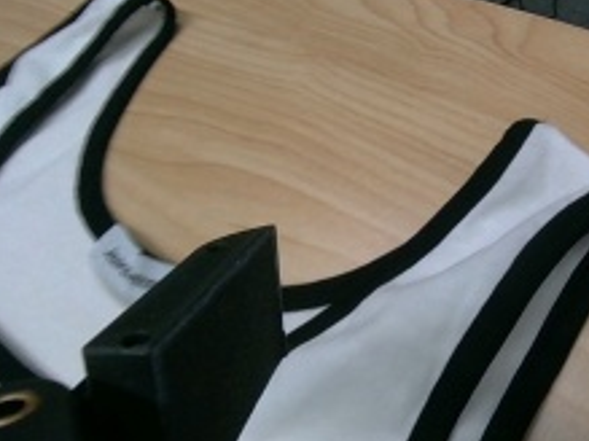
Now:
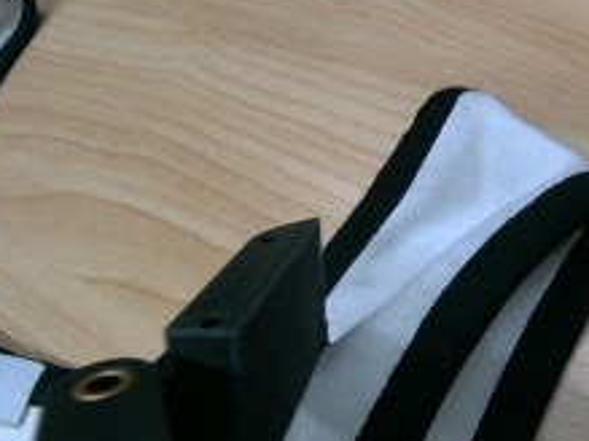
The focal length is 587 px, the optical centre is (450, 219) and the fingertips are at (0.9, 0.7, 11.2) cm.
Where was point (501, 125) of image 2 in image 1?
[561, 147]
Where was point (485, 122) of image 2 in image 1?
[551, 144]
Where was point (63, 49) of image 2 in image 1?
[199, 55]
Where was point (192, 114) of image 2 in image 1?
[314, 116]
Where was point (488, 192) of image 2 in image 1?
[551, 189]
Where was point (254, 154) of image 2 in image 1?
[366, 151]
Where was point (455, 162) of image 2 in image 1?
[531, 167]
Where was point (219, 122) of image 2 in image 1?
[336, 124]
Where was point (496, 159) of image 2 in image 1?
[557, 169]
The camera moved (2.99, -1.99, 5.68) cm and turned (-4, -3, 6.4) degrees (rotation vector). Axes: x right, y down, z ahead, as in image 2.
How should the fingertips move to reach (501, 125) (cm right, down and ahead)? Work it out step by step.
Same point in image 1: (561, 147)
Lens distortion: small
With the camera's turn undone = (561, 147) rotated by (4, 3, -6.4) degrees = (583, 90)
Shift in x = 583 - 501 = 82 px
Pixels from centre = 583 - 450 = 133 px
Depth = (focal length · move right - pixels from centre · move ahead) / shift = (587 · 2.99 - 133 · 5.68) / 82 = (1755.13 - 755.44) / 82 = 999.69 / 82 = 12.2 cm
Right of the camera = (x - centre x) · depth / focal length = (501 - 450) · 12.2 / 587 = 1.1 cm
Down from the camera = (y - centre y) · depth / focal length = (125 - 219) · 12.2 / 587 = -2.0 cm
Offset = (right, down, depth) - fingertips = (1.1, -2.0, 12.2) - (0.9, 0.7, 11.2) = (0.2, -2.7, 1.0) cm
Between the fingers? no
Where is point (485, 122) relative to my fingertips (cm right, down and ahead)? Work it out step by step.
Same point in image 1: (551, 144)
Lens distortion: small
With the camera's turn undone = (551, 144) rotated by (4, 3, -6.4) degrees = (573, 88)
Shift in x = 573 - 485 = 88 px
Pixels from centre = 573 - 450 = 123 px
Depth = (focal length · move right - pixels from centre · move ahead) / shift = (587 · 2.99 - 123 · 5.68) / 88 = (1755.13 - 698.64) / 88 = 1056.49 / 88 = 12.0 cm
Right of the camera = (x - centre x) · depth / focal length = (485 - 450) · 12.0 / 587 = 0.7 cm
Down from the camera = (y - centre y) · depth / focal length = (122 - 219) · 12.0 / 587 = -2.0 cm
Offset = (right, down, depth) - fingertips = (0.7, -2.0, 12.0) - (0.9, 0.7, 11.2) = (-0.2, -2.7, 0.8) cm
Between the fingers? no
